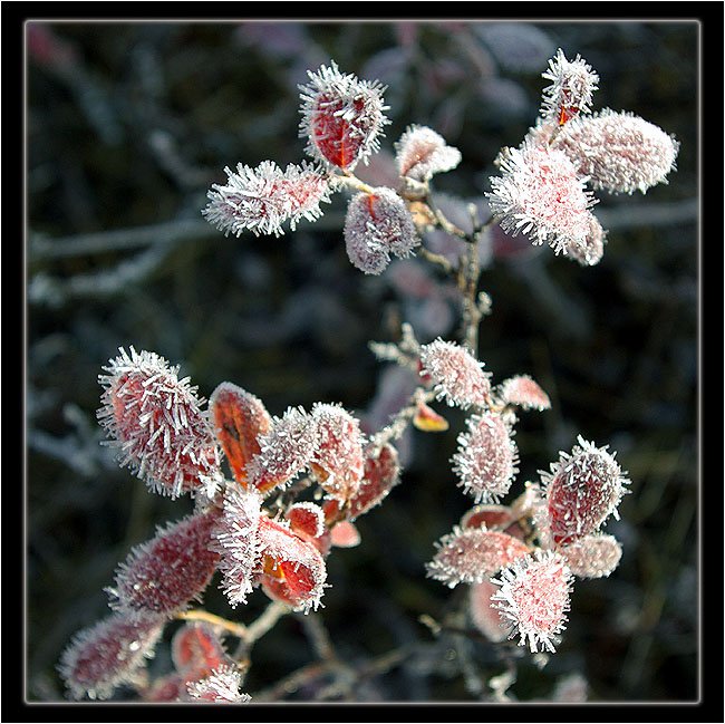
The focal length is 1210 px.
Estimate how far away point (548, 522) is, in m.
0.139
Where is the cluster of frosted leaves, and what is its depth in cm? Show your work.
Pixel: (589, 163)
Edge pixels: (531, 239), (609, 109)
Size in pixels = √((609 - 531)² + (239 - 109)²) = 152 px
Physical size ≈ 1.7 cm
Distance = focal length × physical size / size in pixels = 1210 × 1.7 / 152 = 13.5 cm
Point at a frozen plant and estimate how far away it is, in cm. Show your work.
Pixel: (327, 446)
Edge pixels: (157, 701), (599, 80)
Size in pixels = √((599 - 157)² + (701 - 80)²) = 762 px
Physical size ≈ 8.6 cm
Distance = focal length × physical size / size in pixels = 1210 × 8.6 / 762 = 13.7 cm
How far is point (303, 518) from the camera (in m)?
0.138
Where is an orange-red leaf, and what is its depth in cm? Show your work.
Pixel: (238, 425)
Edge pixels: (230, 383), (245, 486)
Size in pixels = √((245 - 230)² + (486 - 383)²) = 104 px
Physical size ≈ 1.2 cm
Distance = focal length × physical size / size in pixels = 1210 × 1.2 / 104 = 14.0 cm
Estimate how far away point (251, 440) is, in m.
0.139
